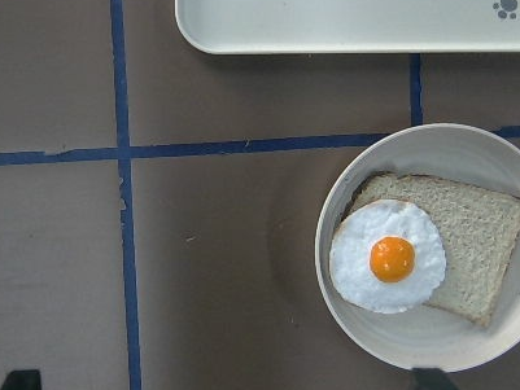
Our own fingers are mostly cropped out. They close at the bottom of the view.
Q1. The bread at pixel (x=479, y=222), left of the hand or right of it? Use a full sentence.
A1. Horizontally, the bread at pixel (x=479, y=222) is offset from the gripper to the right.

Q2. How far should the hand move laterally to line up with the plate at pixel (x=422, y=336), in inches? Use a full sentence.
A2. Measured sideways from the fingers, the position of the plate at pixel (x=422, y=336) is 7.6 in right.

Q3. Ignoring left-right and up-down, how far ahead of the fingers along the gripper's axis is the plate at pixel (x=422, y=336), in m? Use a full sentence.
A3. Moving straight along its axis, the tool tip reaches the level of the plate at pixel (x=422, y=336) after 0.324 m.

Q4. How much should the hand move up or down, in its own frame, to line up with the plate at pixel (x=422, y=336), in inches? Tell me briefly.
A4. You'd move 4.6 in down.

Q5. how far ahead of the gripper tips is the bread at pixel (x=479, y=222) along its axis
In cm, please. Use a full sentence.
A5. Only counting the approach direction, the bread at pixel (x=479, y=222) is forward of the fingertip plane by 31.8 cm.

